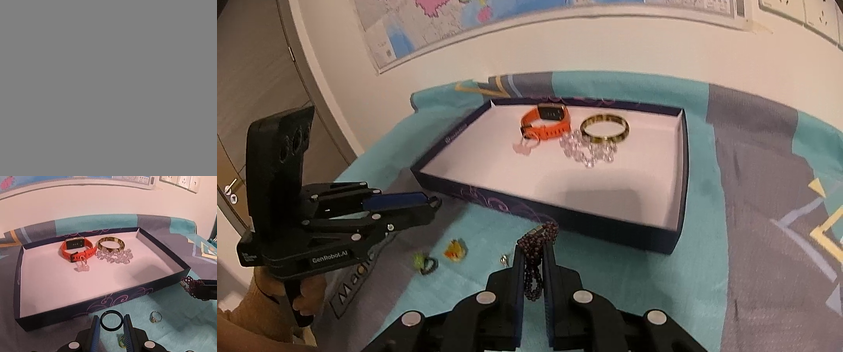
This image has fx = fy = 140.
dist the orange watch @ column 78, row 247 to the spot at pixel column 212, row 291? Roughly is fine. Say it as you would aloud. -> Two hundred sixty-eight millimetres
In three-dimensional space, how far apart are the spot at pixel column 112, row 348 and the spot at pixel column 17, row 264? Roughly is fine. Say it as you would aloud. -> Two hundred four millimetres
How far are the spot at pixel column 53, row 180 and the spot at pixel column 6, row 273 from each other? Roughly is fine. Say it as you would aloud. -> Two hundred forty-three millimetres
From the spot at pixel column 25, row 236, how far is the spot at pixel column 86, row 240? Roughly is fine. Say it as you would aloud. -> One hundred sixty-eight millimetres
